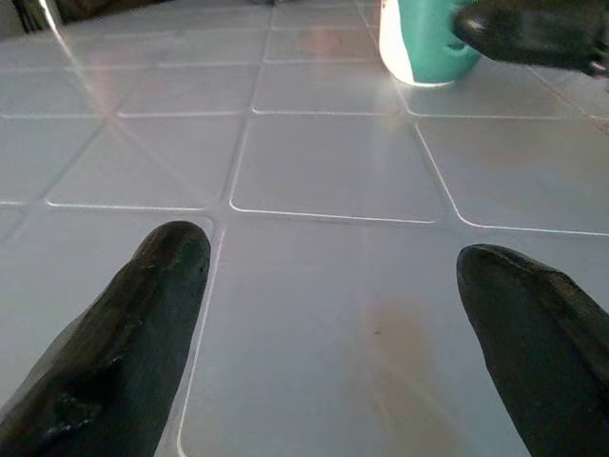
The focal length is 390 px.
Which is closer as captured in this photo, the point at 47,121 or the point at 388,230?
the point at 388,230

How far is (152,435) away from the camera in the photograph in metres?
0.070

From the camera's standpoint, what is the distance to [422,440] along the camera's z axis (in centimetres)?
10.8

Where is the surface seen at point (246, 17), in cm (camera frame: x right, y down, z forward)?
(-7.8, -27.5, 49.8)

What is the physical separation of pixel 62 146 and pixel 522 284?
0.965 feet

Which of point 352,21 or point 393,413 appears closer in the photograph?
point 393,413

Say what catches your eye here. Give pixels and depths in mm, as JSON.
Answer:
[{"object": "mug", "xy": [423, 43], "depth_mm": 261}]

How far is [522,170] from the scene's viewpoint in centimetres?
20.2

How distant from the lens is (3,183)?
0.237m

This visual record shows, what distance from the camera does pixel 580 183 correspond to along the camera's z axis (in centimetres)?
19.1

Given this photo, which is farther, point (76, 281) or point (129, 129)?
point (129, 129)

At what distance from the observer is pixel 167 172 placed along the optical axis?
0.227 m

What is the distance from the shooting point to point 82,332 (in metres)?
0.060

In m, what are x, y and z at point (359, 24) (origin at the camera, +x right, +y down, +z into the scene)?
(0.059, -0.231, 0.433)

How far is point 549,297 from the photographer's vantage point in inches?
2.80

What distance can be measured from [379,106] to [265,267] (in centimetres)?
16.4

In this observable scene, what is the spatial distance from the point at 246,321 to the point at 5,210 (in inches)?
6.61

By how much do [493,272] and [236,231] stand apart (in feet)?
0.397
